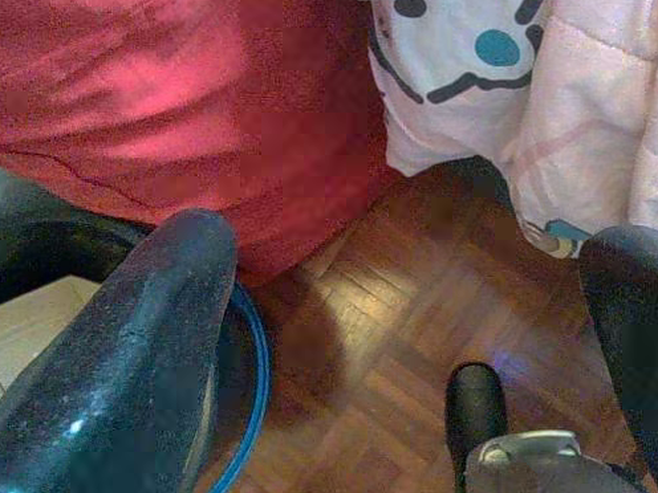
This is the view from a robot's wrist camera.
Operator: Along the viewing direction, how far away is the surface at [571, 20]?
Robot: about 0.269 m
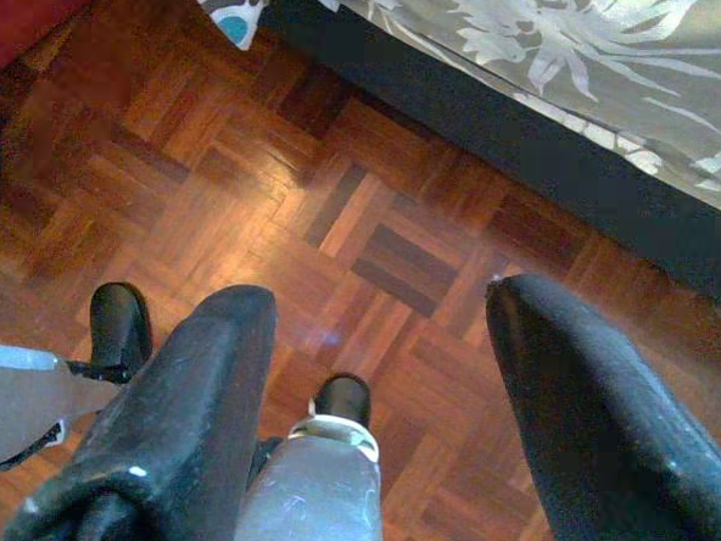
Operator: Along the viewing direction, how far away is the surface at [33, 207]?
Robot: about 0.670 m
